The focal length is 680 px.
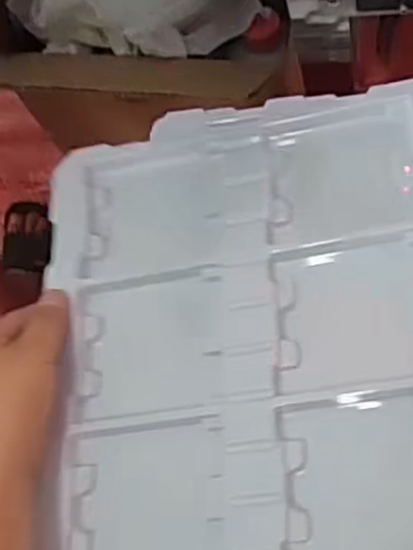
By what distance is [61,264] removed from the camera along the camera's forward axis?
47.5 cm

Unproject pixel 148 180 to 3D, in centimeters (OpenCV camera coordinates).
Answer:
(-3.9, -6.3, 49.1)

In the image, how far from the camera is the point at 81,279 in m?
0.467

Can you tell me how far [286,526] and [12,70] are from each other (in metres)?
0.678

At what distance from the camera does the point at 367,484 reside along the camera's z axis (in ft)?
1.132

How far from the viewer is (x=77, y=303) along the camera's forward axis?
459 mm

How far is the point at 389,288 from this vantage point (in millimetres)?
394

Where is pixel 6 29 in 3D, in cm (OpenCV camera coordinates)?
(-23.5, -28.8, 89.5)

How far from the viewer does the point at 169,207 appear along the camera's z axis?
0.474m

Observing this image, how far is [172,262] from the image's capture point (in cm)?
45.4

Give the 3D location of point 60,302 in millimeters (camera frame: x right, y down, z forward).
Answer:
(-93, 19, 454)

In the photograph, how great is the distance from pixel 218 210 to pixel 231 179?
25mm

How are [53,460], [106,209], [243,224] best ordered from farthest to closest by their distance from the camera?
[106,209]
[243,224]
[53,460]

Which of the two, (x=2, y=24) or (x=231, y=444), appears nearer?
(x=231, y=444)

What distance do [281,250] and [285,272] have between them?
0.62 inches

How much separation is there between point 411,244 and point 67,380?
0.741ft

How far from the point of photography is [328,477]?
0.354 meters

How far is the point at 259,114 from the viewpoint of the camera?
0.501m

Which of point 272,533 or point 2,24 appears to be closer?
point 272,533

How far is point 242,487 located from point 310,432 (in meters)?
0.048

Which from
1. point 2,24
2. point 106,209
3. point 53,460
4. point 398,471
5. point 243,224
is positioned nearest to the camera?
point 398,471

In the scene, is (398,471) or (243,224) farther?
(243,224)

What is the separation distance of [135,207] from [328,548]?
26.3 cm
